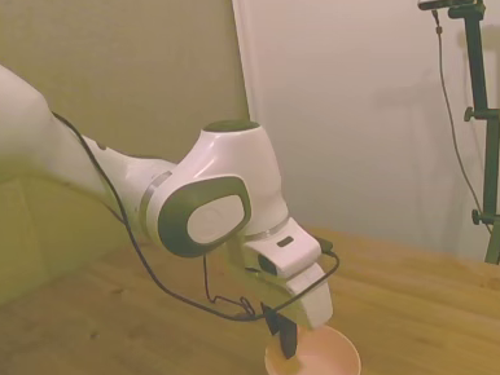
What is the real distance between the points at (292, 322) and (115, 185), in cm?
29.8
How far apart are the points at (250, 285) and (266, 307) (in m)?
0.04
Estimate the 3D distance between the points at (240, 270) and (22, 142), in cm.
36.4
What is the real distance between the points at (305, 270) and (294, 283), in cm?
2.2
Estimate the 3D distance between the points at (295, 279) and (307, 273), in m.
0.02
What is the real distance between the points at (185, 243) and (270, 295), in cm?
17.3
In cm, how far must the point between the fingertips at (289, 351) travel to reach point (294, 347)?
1.4
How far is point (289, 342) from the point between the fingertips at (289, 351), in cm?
2.8
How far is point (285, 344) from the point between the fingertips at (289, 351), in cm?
3.0
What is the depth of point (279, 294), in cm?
63.7
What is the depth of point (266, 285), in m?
0.66
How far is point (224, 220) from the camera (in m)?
0.56
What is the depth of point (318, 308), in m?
0.60
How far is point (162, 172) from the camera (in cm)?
58.4
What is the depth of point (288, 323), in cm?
68.6
